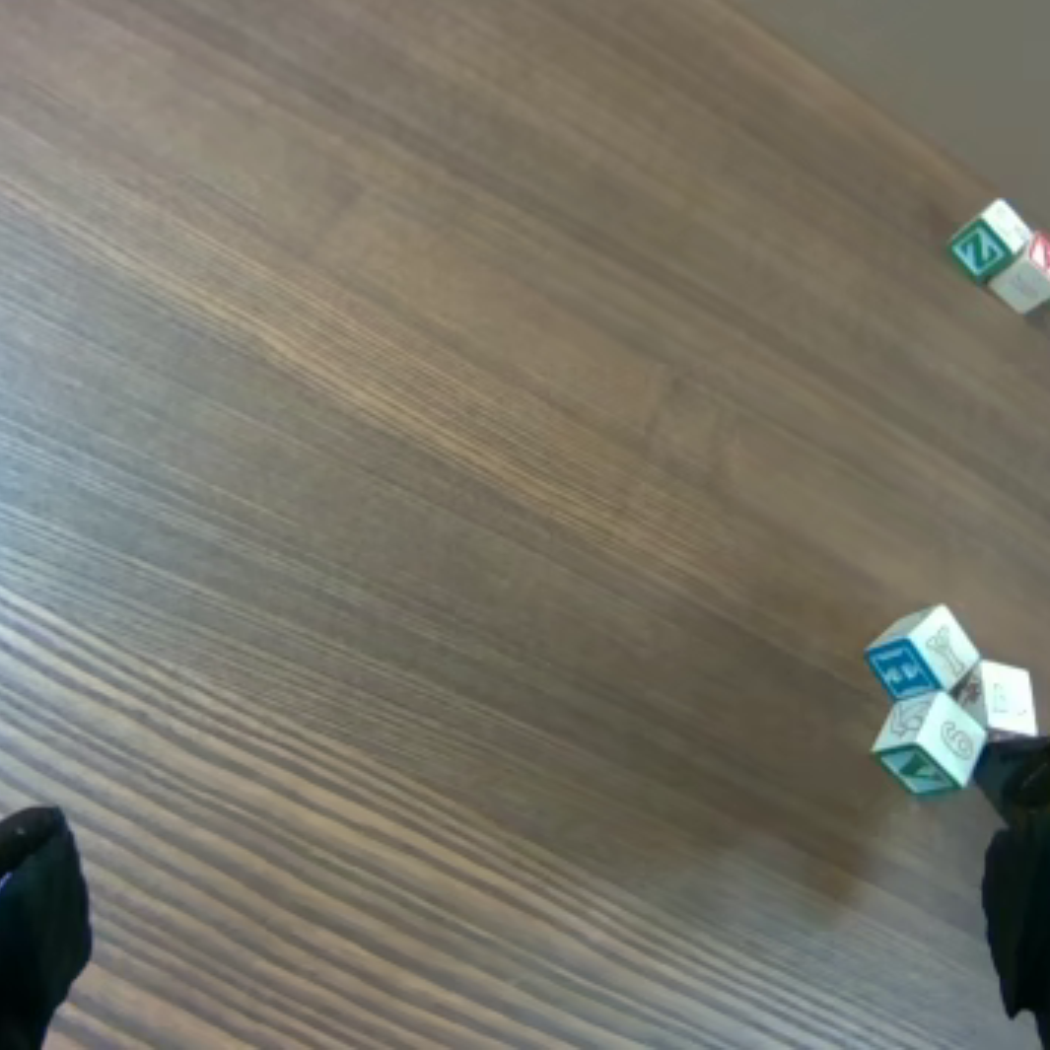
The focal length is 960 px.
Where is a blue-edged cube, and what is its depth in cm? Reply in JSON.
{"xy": [927, 743], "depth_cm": 38.9}
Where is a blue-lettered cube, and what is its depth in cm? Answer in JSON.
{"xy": [921, 655], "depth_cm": 40.4}
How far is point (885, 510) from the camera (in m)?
0.467
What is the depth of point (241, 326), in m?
0.365
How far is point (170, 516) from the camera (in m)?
0.326
